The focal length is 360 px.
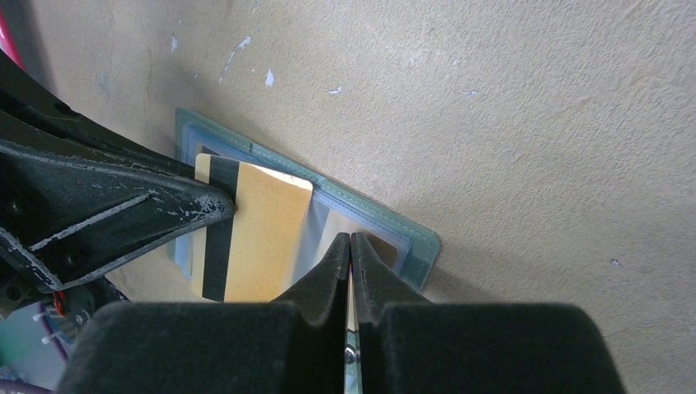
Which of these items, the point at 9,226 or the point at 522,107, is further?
the point at 9,226

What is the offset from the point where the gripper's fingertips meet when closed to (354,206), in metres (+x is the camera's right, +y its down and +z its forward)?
(0.001, -0.014, 0.006)

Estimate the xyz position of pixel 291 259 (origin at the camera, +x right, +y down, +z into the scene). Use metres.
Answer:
(-0.031, 0.028, 0.178)

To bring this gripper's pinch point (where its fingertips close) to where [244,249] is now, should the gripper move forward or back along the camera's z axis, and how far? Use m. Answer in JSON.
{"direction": "forward", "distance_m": 0.030}

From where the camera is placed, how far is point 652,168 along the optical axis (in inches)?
3.98

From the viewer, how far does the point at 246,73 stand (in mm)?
170

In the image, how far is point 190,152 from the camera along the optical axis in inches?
8.11

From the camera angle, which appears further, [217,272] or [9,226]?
[217,272]

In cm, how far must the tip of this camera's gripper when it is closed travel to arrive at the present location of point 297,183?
3.7

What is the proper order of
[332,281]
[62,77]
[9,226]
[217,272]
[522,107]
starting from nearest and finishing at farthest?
1. [332,281]
2. [522,107]
3. [9,226]
4. [217,272]
5. [62,77]

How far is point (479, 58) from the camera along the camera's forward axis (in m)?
0.117

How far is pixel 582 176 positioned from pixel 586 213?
0.012m

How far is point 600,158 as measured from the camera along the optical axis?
0.107 m

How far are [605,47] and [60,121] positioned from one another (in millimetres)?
198

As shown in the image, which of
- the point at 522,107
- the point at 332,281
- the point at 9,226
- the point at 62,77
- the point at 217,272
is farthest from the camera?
the point at 62,77

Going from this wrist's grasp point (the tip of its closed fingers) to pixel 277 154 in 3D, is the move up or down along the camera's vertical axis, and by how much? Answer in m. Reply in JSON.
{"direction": "up", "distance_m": 0.039}

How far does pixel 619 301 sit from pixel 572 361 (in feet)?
0.356

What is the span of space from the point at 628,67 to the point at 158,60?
0.219 meters

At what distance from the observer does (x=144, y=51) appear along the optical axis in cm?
20.6

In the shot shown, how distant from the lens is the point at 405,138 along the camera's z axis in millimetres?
137

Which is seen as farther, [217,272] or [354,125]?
[217,272]

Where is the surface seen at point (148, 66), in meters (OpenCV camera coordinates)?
(-0.122, -0.081, 0.208)

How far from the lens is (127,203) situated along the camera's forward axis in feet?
0.495

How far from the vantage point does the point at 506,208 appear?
12.5cm

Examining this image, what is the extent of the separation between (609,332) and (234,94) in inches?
7.29

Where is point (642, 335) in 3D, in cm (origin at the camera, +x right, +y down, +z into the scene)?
(9.2, 4.2, 11.3)

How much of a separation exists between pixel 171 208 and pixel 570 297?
0.163 metres
